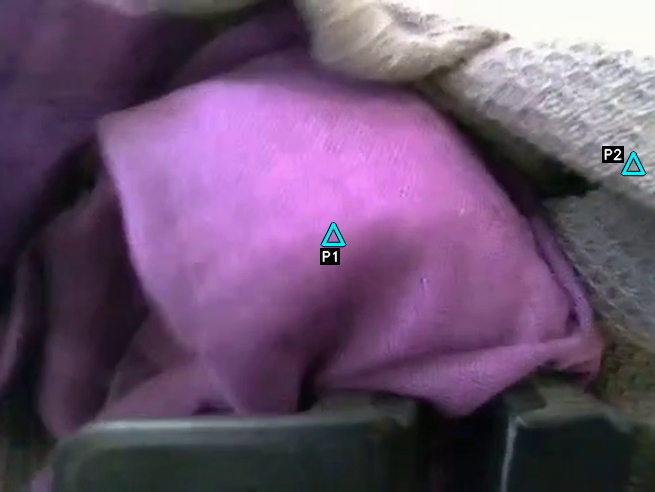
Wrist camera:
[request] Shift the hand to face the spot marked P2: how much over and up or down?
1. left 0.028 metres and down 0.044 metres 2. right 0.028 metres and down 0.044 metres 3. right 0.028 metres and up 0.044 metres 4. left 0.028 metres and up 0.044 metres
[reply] 3. right 0.028 metres and up 0.044 metres
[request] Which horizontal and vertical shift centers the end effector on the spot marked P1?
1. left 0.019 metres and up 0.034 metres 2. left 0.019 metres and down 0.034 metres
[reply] 1. left 0.019 metres and up 0.034 metres
